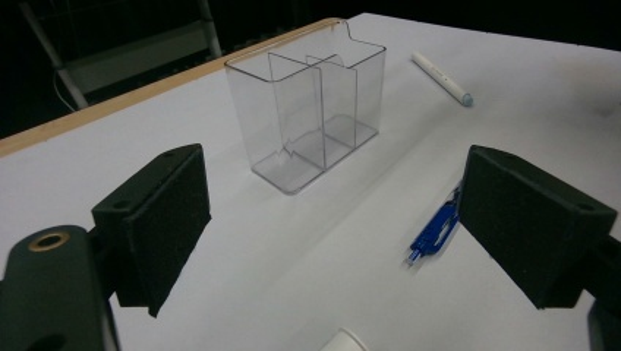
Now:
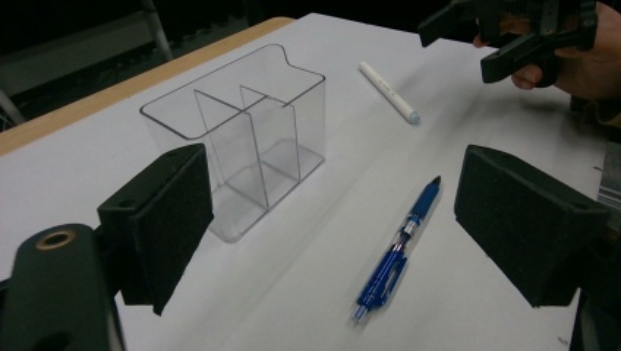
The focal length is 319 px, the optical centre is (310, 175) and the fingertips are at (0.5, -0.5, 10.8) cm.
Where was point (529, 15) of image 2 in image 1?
out of view
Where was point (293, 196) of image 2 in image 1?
[349, 160]
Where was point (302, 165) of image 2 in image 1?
[357, 136]
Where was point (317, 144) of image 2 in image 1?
[372, 118]
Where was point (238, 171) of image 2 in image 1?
[299, 137]
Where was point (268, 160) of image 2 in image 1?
[326, 129]
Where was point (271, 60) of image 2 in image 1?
[335, 35]
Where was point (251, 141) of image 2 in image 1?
[317, 96]
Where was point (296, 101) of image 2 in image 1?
[358, 66]
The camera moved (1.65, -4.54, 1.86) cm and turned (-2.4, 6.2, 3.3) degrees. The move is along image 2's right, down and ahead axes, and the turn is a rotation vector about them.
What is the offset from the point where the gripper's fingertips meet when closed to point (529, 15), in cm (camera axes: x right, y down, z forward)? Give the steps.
In image 1: out of view, so can't triangulate
Estimated depth ≈ 25.9 cm
Right of the camera ≈ 18.0 cm
Down from the camera ≈ -13.2 cm
Offset = (right, down, depth) - fingertips = (18.0, -13.2, 25.9) - (0.5, -0.5, 10.8) = (17.5, -12.7, 15.1) cm
Between the fingers? no
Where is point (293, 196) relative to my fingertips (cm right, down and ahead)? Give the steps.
In image 1: (349, 160)
Lens distortion: small
Without the rotation = (349, 160) rotated by (2.4, -6.2, -3.3) degrees = (313, 146)
Parallax in y = 146 - 196 = -50 px
Pixels from centre = 146 - 175 = -29 px
Depth = (focal length · move down - pixels from centre · move ahead) / parallax = (319 · (-4.54) - (-29) · 1.86) / (-50) = (-1448.26 - (-53.94)) / (-50) = -1394.32 / (-50) = 27.9 cm
Right of the camera = (x - centre x) · depth / focal length = (293 - 310) · 27.9 / 319 = -1.5 cm
Down from the camera = (y - centre y) · depth / focal length = (196 - 175) · 27.9 / 319 = 1.8 cm
Offset = (right, down, depth) - fingertips = (-1.5, 1.8, 27.9) - (0.5, -0.5, 10.8) = (-2.0, 2.3, 17.1) cm
Between the fingers? no
